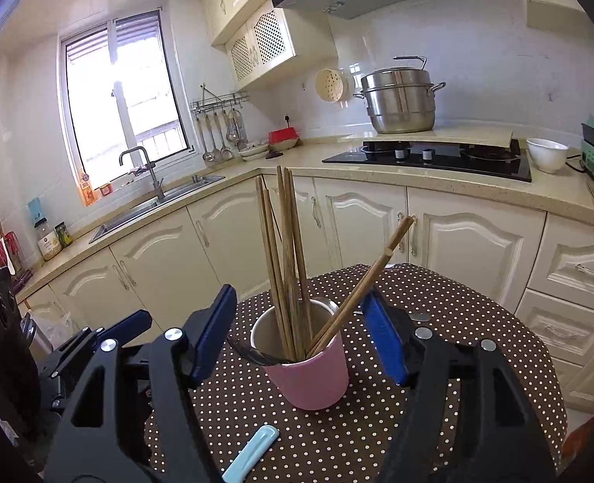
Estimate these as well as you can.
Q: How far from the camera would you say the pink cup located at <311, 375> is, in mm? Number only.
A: 177
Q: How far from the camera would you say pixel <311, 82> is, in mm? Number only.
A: 1335
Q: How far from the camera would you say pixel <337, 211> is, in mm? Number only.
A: 894
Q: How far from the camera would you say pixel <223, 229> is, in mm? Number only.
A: 1162
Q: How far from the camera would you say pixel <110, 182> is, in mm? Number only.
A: 1190
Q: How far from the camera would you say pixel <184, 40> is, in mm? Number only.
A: 1120
